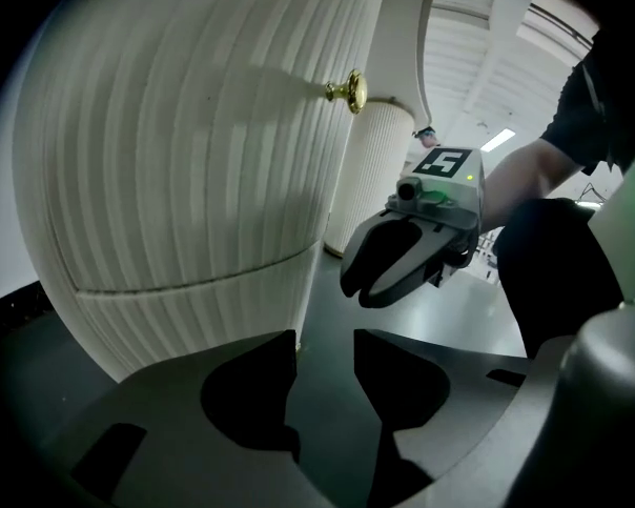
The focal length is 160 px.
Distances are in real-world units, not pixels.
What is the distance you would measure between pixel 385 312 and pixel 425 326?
14.4 centimetres

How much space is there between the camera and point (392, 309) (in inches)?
18.97

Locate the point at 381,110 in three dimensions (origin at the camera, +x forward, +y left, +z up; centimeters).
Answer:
(48.2, -25.1, 57.7)

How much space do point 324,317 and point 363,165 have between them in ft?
1.964

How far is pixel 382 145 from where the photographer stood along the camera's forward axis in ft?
1.789

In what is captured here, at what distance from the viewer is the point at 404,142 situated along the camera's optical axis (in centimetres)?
54.4

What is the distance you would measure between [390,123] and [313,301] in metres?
0.737

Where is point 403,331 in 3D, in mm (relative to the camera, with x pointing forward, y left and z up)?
(402, -248, -228)

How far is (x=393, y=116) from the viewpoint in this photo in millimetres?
480

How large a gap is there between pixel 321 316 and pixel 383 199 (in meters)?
0.544

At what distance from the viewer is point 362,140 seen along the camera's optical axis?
0.567 metres

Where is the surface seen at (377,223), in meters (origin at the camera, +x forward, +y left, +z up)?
(0.165, -0.066, 0.033)

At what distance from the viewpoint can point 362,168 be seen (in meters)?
0.607

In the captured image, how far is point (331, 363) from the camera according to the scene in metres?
0.299

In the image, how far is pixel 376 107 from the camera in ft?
1.583

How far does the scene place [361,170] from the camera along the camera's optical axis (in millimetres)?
612
